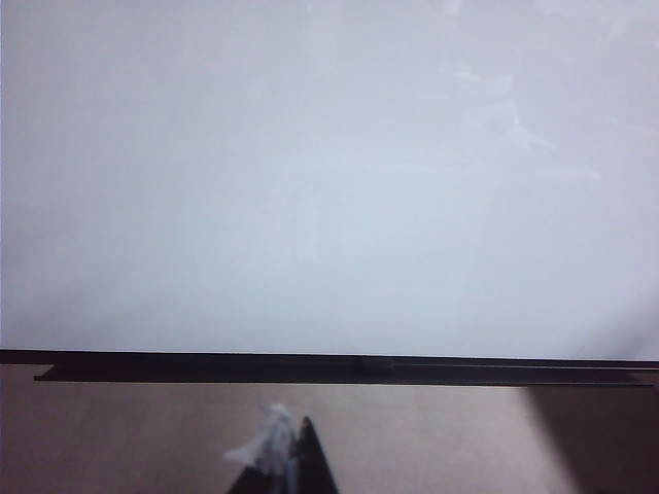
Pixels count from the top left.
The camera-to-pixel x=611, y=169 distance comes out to 408 millimeters.
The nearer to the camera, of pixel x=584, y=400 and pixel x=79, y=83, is pixel x=79, y=83.
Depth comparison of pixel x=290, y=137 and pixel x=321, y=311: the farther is pixel x=321, y=311.
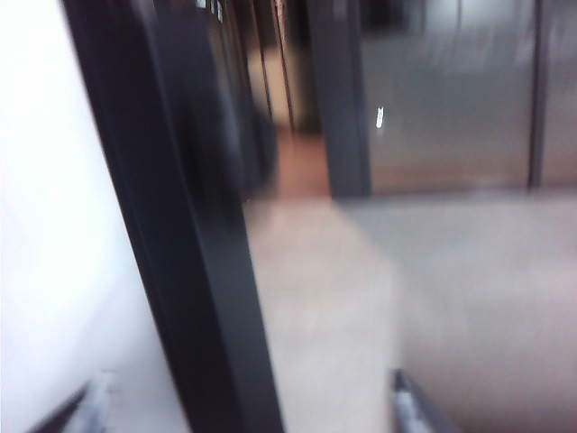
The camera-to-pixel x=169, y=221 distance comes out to 142 millimeters.
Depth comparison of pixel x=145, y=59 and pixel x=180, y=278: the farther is pixel x=180, y=278.
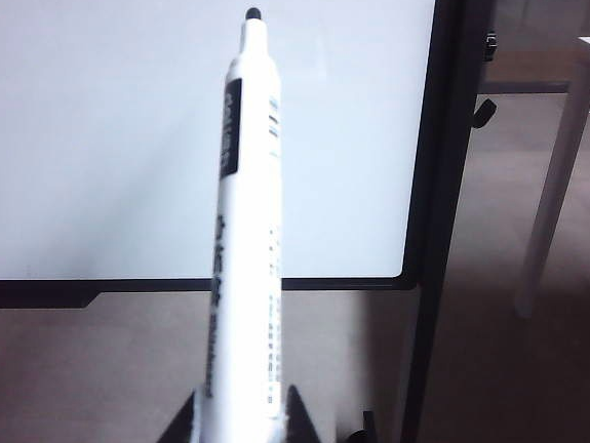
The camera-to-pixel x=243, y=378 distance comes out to 84 millimeters.
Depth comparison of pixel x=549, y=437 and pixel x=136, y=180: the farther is pixel x=549, y=437.
